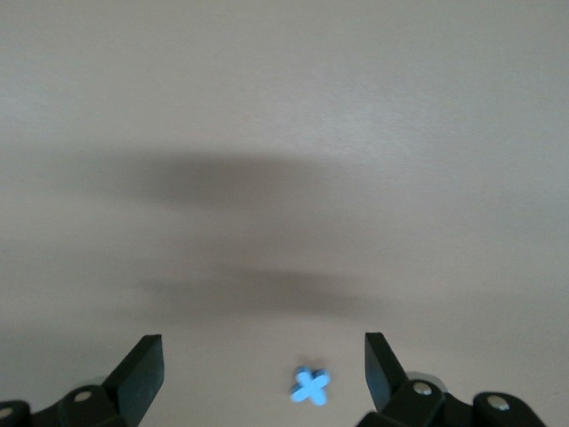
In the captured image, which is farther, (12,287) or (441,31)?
(12,287)

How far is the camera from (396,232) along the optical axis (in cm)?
22.6

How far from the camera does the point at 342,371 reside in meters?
0.24

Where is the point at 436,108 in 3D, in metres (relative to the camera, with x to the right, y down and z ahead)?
(0.093, -0.066, 0.212)

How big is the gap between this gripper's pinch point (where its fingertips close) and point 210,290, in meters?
0.08

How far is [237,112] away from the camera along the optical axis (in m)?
0.21

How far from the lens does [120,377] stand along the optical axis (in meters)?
0.12

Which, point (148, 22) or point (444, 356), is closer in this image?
point (148, 22)

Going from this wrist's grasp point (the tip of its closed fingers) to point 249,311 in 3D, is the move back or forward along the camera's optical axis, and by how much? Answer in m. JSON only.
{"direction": "forward", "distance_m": 0.073}

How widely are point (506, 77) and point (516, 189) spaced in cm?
7.0

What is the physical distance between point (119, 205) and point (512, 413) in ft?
0.73

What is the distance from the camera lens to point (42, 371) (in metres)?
0.25

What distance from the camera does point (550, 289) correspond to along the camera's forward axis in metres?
0.23

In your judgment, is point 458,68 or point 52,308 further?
point 52,308

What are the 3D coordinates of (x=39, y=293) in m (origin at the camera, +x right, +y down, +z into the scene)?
(-0.171, 0.054, 0.236)

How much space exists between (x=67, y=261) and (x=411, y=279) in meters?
0.23

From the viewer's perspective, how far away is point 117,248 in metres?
0.23

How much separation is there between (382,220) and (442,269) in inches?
2.13

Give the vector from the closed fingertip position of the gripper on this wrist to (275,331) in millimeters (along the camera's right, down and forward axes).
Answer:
(3, 21, 76)

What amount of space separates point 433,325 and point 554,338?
8.6cm

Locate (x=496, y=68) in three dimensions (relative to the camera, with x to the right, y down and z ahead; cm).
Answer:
(12.8, -8.9, 20.7)

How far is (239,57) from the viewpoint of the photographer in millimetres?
208

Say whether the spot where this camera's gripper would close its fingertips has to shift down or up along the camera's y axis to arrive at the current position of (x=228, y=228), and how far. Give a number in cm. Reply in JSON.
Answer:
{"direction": "up", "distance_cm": 5.1}

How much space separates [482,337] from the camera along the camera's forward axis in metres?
0.24

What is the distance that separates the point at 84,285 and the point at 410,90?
250 millimetres
